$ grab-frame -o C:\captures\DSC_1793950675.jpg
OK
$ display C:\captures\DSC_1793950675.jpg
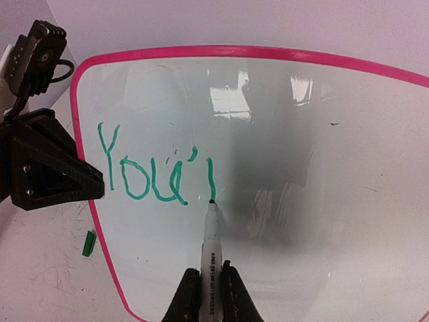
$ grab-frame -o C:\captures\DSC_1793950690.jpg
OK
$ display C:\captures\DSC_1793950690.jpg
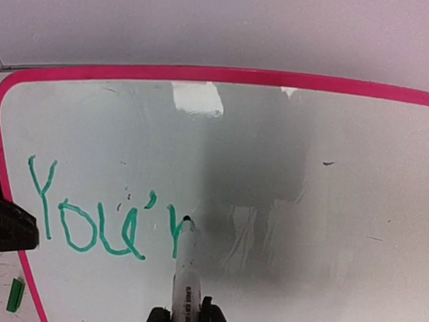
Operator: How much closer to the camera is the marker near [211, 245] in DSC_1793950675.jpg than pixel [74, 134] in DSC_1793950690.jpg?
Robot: 1.2 inches
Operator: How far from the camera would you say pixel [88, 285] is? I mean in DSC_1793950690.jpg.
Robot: around 6.5 inches
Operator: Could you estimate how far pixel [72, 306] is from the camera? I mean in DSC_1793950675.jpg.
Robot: around 10.3 inches
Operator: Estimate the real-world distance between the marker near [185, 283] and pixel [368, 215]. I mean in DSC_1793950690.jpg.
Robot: around 3.6 inches
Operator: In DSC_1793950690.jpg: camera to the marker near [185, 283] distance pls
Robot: around 4.1 inches
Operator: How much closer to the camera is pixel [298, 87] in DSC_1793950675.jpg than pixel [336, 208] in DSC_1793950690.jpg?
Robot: 1.1 inches
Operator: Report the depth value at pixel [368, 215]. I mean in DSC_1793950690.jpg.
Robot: around 5.3 inches
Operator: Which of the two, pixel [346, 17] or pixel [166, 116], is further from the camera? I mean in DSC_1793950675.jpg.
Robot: pixel [346, 17]
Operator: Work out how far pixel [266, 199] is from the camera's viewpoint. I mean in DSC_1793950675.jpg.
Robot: around 5.3 inches
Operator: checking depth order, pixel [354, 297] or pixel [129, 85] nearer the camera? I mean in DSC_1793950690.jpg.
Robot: pixel [129, 85]
